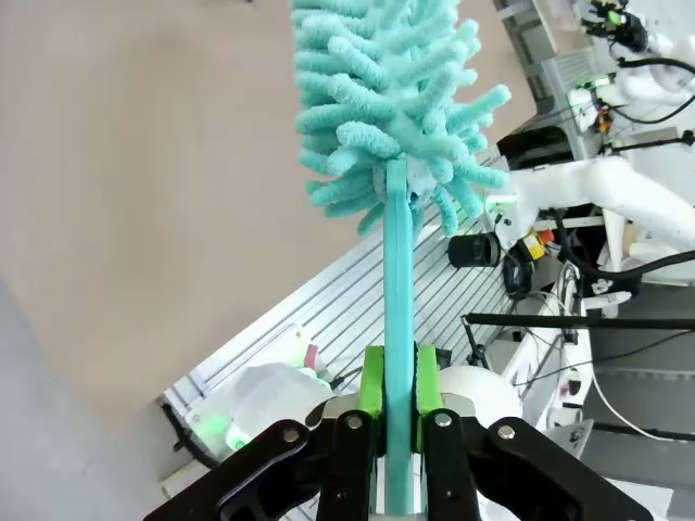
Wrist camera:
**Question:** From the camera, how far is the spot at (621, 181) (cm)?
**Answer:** 70.7

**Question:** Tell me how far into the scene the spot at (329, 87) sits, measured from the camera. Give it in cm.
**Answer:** 13.1

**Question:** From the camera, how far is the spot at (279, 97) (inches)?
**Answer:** 18.6

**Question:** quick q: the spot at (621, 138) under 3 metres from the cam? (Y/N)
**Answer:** Y

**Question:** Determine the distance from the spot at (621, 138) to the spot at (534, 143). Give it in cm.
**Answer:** 62.8

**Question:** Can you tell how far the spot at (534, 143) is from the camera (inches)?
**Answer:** 90.2

